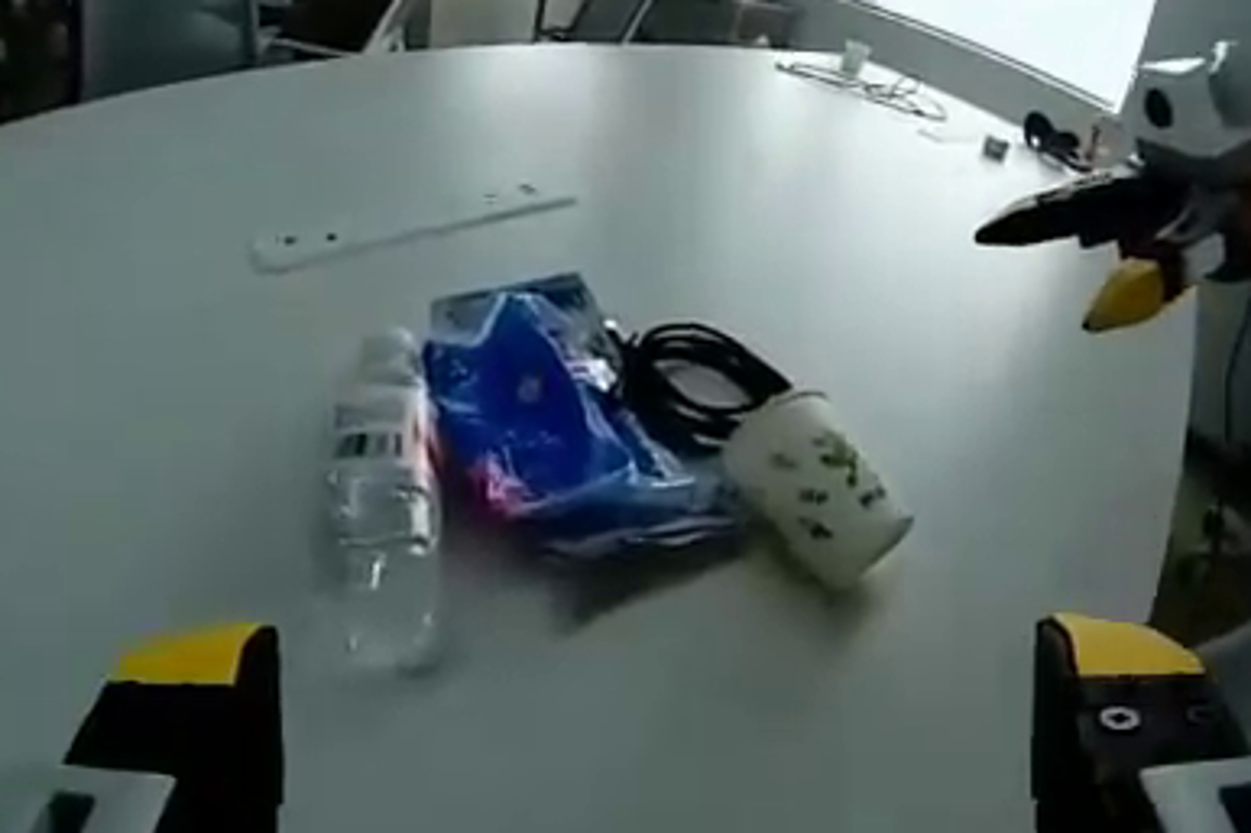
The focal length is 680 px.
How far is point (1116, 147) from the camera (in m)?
1.445
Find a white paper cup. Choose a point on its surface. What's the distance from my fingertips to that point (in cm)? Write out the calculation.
Where the fingertips would meet: at (643, 595), depth ≈ 12.4 cm
White paper cup: at (792, 465), depth ≈ 30.8 cm
Forward = object depth - fingertip depth = 30.8 - 12.4 = 18.4 cm
Right of the fingertips ≈ 6.5 cm
Down from the fingertips ≈ 1.1 cm
Total distance = √(forward² + right² + down²) = √(18.4² + 6.5² + 1.1²) = 19.5 cm
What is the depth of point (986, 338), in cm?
56.8
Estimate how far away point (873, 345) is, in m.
0.516
